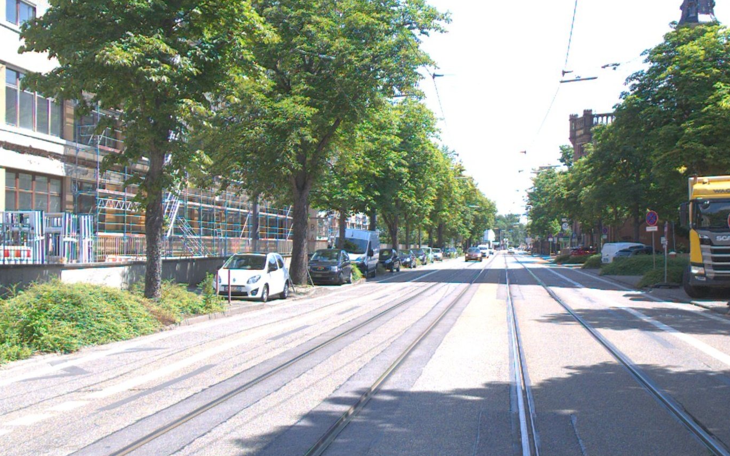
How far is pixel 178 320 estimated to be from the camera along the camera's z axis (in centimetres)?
1837

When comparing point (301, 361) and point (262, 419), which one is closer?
point (262, 419)

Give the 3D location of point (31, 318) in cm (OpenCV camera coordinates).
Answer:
(-517, 133, 1349)

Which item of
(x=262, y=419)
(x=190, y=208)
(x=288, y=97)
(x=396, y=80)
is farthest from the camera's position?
(x=190, y=208)

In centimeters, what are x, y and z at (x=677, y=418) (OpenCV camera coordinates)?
(280, 162, 771)

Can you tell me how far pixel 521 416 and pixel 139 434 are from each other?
11.1 ft

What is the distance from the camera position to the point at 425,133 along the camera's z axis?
60.1m

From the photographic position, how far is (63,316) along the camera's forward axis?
14.6m

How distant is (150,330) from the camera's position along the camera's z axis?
16.8m

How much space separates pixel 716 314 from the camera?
2089 centimetres

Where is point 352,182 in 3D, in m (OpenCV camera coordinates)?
(-0.62, -2.20, 43.65)

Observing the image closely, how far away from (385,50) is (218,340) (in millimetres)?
16836

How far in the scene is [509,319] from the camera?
18665 mm

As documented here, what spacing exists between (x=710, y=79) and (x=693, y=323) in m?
23.2

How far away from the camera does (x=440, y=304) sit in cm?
2329

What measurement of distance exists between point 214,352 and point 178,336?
2911mm

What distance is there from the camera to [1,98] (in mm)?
36636

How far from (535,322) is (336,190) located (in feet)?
89.0

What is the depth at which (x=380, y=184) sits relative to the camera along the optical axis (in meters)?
51.5

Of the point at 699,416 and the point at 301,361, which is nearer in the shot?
the point at 699,416

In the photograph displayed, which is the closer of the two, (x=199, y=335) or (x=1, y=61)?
(x=199, y=335)

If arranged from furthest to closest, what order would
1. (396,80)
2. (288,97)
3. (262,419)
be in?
(288,97) > (396,80) > (262,419)

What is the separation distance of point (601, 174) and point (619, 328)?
47704 millimetres
